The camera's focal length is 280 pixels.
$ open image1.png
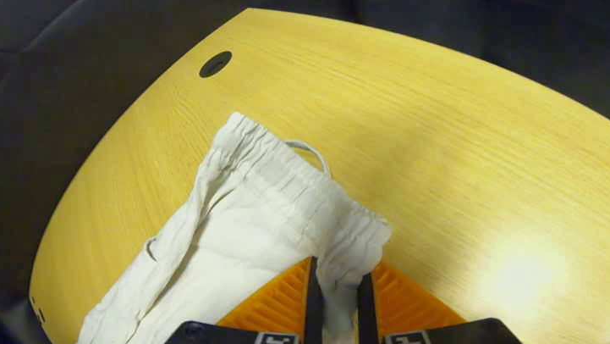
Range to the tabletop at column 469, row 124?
14.7 centimeters
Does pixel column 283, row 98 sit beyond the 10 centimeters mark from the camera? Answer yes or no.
yes
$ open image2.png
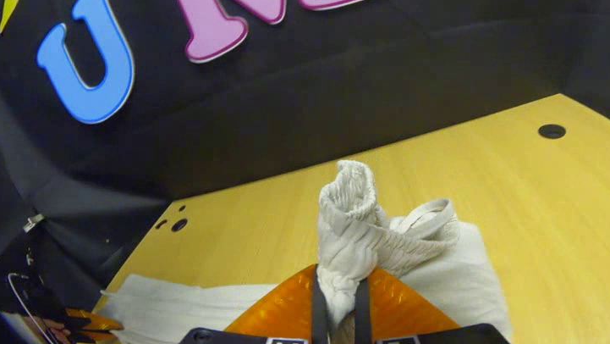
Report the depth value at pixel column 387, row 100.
44.7 centimeters
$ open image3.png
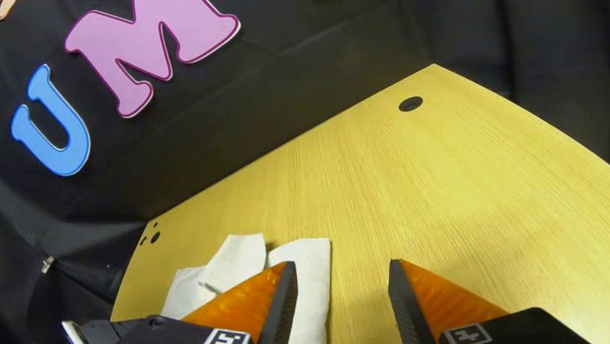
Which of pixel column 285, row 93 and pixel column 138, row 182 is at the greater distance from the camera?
pixel column 138, row 182
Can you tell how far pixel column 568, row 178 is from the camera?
19.6 centimeters
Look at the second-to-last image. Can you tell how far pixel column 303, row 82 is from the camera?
43.1 centimeters
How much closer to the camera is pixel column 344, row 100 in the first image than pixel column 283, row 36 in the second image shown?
17.5 centimeters
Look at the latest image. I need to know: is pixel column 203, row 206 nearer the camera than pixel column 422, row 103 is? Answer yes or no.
no
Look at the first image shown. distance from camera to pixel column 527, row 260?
9.8 centimeters
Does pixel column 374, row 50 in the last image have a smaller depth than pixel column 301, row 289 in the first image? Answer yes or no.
no
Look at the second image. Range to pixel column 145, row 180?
62.7 centimeters
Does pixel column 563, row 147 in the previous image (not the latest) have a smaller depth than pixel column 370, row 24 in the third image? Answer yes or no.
yes
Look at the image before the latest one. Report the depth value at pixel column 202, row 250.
51.4 centimeters
